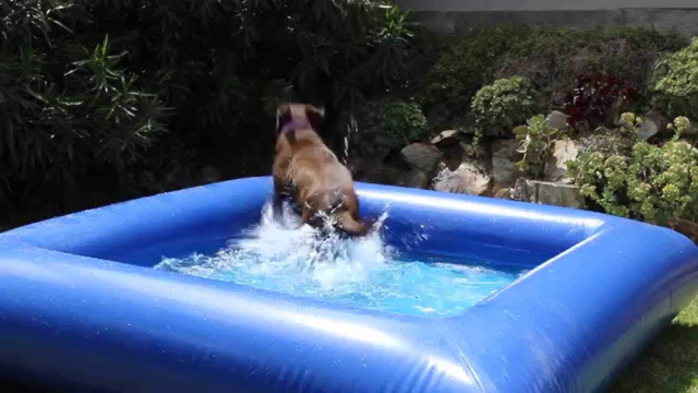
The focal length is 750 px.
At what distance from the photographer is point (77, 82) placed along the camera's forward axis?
264 inches

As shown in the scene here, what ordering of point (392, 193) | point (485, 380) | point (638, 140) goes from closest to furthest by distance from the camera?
point (485, 380), point (392, 193), point (638, 140)

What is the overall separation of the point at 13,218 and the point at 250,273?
3631 millimetres

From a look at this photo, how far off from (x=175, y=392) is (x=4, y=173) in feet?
15.4

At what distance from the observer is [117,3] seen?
7305mm

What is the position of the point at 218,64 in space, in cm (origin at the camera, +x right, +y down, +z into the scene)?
(-142, -143, 816)

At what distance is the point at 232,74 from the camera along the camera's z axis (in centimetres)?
847

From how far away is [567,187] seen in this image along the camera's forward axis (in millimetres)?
6258

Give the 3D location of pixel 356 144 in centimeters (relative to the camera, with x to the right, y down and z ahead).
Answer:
(8, -56, 803)

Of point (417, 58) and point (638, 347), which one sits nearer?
point (638, 347)

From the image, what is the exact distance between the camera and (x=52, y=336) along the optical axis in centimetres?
302

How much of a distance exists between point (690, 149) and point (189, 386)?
4.72 m

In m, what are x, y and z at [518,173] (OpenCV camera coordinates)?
(1.63, -0.22, 7.21)

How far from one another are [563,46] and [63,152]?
522 cm

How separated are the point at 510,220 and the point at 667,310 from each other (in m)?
1.17

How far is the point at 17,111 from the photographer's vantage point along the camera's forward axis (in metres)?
6.15

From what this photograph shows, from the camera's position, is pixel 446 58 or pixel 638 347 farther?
pixel 446 58

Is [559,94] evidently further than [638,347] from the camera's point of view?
Yes

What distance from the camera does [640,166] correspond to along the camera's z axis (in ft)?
19.5

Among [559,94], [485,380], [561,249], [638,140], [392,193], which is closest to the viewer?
[485,380]

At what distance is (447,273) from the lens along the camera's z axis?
4809mm

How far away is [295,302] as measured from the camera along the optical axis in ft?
9.14

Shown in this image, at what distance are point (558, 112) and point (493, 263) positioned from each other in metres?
2.99
